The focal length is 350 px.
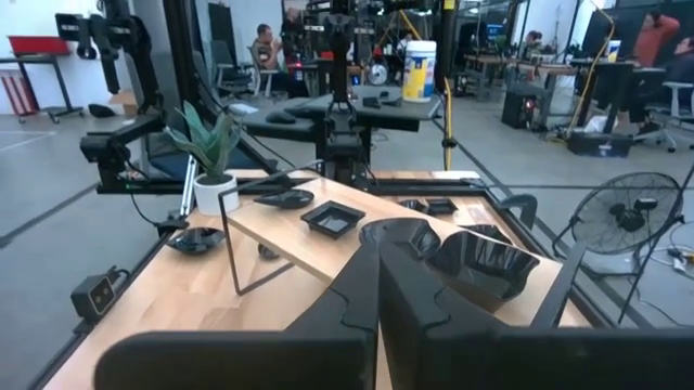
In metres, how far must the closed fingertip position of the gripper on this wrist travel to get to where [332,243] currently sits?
0.32

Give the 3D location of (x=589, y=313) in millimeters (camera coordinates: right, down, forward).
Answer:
(367, 172, 519)

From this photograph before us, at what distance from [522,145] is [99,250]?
4.16 m

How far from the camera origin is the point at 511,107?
466.4 centimetres

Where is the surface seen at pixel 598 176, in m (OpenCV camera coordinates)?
(2.345, -0.203, 3.211)

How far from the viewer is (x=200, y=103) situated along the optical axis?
812 mm

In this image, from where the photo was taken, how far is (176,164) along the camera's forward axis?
197.8 cm

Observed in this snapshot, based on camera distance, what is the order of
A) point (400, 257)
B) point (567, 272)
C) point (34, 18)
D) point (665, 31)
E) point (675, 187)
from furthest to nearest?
point (34, 18)
point (665, 31)
point (675, 187)
point (567, 272)
point (400, 257)

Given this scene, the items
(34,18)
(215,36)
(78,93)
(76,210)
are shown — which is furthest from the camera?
(215,36)

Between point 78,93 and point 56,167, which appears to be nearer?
point 56,167

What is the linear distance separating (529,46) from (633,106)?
157.4cm

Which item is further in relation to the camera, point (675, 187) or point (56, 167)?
point (56, 167)

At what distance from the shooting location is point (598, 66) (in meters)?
3.47

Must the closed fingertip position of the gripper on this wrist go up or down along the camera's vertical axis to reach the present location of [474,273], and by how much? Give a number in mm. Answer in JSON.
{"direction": "down", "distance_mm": 61}

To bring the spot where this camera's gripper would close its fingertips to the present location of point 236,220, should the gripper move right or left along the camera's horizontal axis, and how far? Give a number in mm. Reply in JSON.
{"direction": "left", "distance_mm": 157}

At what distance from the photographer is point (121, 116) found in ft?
15.27

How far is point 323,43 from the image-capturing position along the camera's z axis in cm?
88.6

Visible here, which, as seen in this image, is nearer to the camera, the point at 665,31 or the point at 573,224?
the point at 573,224

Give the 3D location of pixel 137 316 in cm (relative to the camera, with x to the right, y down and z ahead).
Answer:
(-30.4, 17.5, 51.4)

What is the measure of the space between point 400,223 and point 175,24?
0.66 meters

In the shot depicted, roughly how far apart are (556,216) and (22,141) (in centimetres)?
569.3

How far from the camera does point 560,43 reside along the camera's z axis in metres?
4.71

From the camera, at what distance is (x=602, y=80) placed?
3509 millimetres

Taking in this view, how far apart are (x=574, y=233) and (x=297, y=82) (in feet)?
10.99

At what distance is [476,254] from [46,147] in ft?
16.65

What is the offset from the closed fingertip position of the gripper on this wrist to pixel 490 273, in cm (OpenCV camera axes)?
(14.1, 6.0, 25.3)

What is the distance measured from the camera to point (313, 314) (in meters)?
0.06
